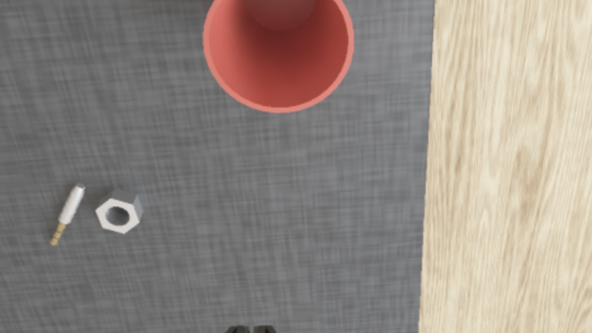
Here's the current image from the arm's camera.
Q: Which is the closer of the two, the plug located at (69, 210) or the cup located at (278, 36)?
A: The cup.
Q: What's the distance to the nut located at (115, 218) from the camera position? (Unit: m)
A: Approximately 0.506m.
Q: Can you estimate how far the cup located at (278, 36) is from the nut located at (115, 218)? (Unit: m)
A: Approximately 0.219m.
